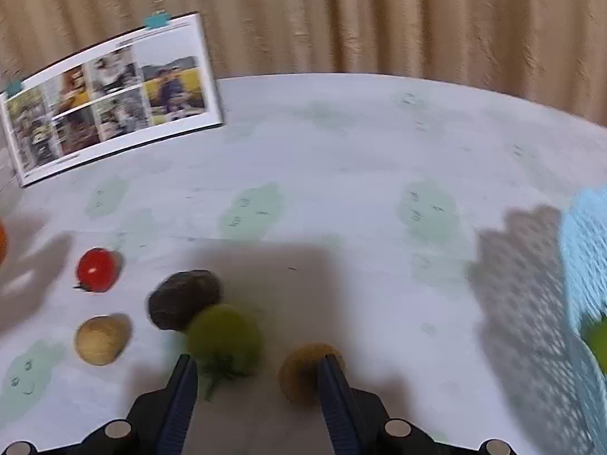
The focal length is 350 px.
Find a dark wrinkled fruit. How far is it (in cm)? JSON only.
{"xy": [191, 291], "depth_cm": 16.2}
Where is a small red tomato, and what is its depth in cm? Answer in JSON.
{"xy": [97, 271], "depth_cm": 19.8}
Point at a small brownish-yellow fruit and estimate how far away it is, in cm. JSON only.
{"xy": [100, 339], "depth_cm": 15.9}
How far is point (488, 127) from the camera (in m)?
0.277
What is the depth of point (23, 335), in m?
0.195
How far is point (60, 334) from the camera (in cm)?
19.1
